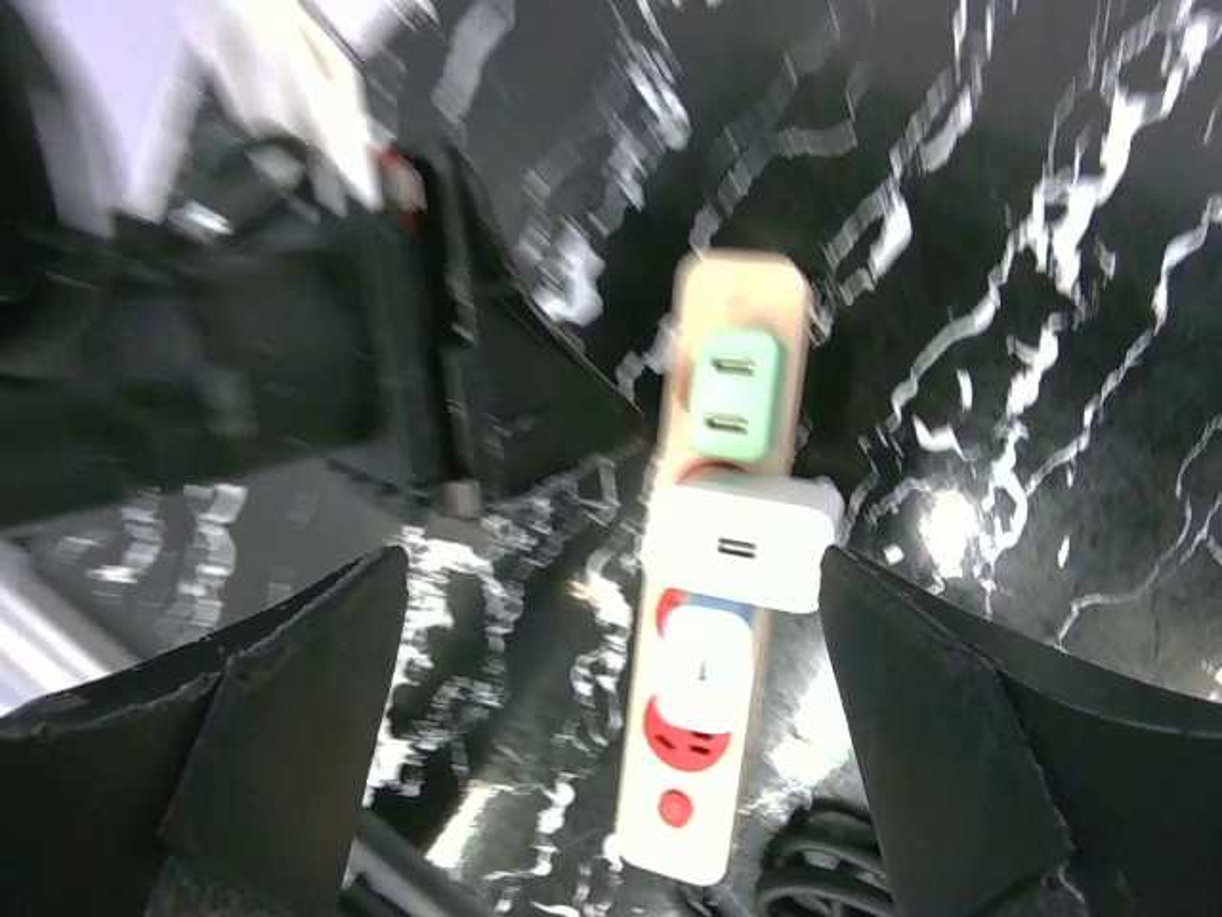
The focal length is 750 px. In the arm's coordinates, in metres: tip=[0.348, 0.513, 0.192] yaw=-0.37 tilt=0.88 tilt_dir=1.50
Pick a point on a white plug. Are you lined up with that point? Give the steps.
White plug: pixel (732, 535)
Where the gripper would land if it went straight down: (703, 520)
Error right in the image ~ 0.008 m
Error up in the image ~ -0.004 m
Image right, in the arm's axes = (cos(yaw), sin(yaw)) = (cos(-0.37), sin(-0.37)) = (0.932, -0.362)
Image up, in the arm's axes = (-sin(yaw), cos(yaw)) = (0.362, 0.932)
Move = error right * image right + error up * image up = 0.008 * (0.932, -0.362) + (-0.004) * (0.362, 0.932) = (0.006, -0.007) m
New position = tip + move = (0.348, 0.513) + (0.006, -0.007) = (0.354, 0.506) m
Length of the move = sqrt(0.006**2 + (-0.007)**2) = 0.009 m
Lined up (within 0.02 m)? 0.009 < 0.02, so yes
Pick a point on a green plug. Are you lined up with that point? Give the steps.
Green plug: pixel (736, 377)
Where the gripper would land if it went straight down: (703, 520)
Error right in the image ~ 0.008 m
Error up in the image ~ 0.043 m
Image right, in the arm's axes = (cos(yaw), sin(yaw)) = (cos(-0.37), sin(-0.37)) = (0.932, -0.362)
Image up, in the arm's axes = (-sin(yaw), cos(yaw)) = (0.362, 0.932)
Move = error right * image right + error up * image up = 0.008 * (0.932, -0.362) + 0.043 * (0.362, 0.932) = (0.023, 0.037) m
New position = tip + move = (0.348, 0.513) + (0.023, 0.037) = (0.371, 0.550) m
Length of the move = sqrt(0.023**2 + 0.037**2) = 0.044 m
Lined up (within 0.02 m)? 0.044 >= 0.02, so no
